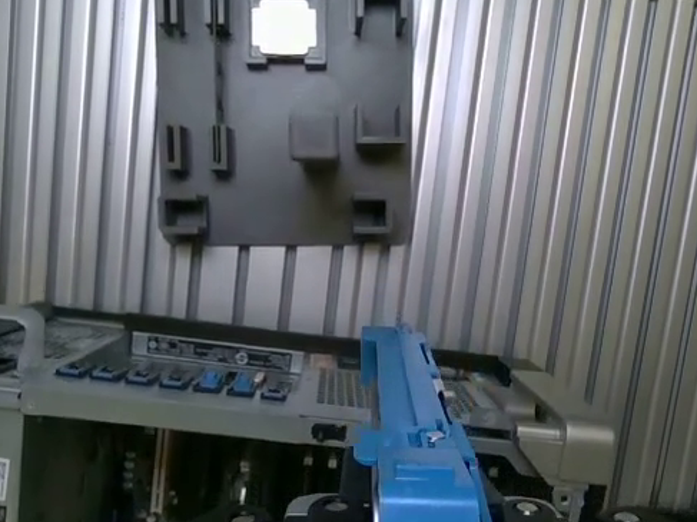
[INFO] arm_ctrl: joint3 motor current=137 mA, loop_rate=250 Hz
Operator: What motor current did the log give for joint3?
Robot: The log shows joint3 motor current at 137 mA.
Operator: In this image, is the surface at (x=32, y=329) over 20 cm away from the camera?
Robot: yes
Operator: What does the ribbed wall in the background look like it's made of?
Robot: Corrugated metal
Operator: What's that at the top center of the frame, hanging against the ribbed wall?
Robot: It's a dark grey panel with raised blocks and slots on it, and a bright white square near the top.
Operator: Answer this for the image: the spot at (x=407, y=415) closer to the camera than the surface at (x=646, y=49)?
Robot: yes
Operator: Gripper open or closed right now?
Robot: Can't tell from this view
Operator: Distance between the spot at (x=407, y=415) and the surface at (x=691, y=321) please
Robot: My estimate is 45.0 cm.
